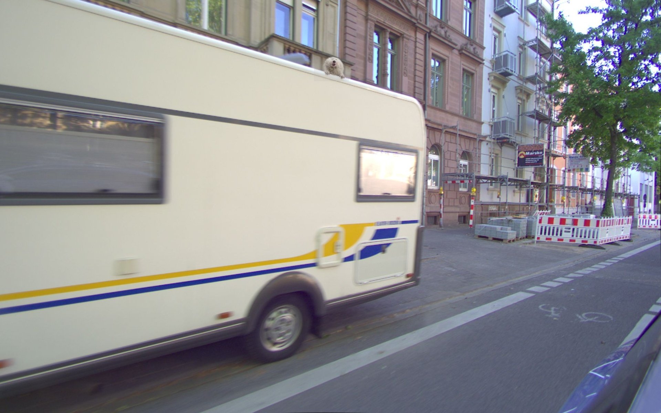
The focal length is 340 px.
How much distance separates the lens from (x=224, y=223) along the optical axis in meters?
2.84

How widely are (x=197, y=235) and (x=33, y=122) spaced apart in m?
1.22

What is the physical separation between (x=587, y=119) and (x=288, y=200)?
1957 cm

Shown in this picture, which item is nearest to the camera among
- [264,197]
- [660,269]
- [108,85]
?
[108,85]

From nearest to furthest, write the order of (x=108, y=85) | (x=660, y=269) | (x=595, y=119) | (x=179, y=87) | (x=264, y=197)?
1. (x=108, y=85)
2. (x=179, y=87)
3. (x=264, y=197)
4. (x=660, y=269)
5. (x=595, y=119)

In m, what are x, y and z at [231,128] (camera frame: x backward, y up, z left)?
(-2.83, 0.59, 0.78)

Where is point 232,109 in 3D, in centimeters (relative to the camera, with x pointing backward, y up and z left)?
(-281, 74, 77)

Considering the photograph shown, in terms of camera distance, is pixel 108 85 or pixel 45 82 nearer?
pixel 45 82

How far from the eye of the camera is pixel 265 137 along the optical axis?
119 inches

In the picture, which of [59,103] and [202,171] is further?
[202,171]

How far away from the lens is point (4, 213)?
2008 millimetres

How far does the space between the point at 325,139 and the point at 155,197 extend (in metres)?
1.67

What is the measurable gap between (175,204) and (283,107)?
125 cm

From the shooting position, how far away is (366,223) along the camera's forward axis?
385 centimetres

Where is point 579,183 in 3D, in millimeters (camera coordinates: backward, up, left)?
(-27553, 1454, -20476)

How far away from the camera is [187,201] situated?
264 centimetres

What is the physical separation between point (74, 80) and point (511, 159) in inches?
861

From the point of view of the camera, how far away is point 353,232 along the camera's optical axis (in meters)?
3.75

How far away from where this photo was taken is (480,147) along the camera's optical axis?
58.4 feet

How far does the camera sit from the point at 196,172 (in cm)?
265

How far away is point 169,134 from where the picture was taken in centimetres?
251

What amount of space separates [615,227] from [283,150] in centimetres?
1556

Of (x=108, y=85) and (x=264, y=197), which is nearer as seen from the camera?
(x=108, y=85)
